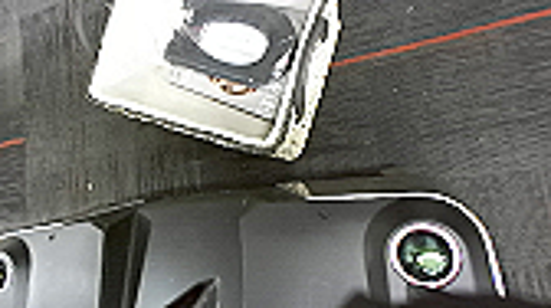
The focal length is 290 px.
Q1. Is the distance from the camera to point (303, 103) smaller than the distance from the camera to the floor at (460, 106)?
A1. Yes

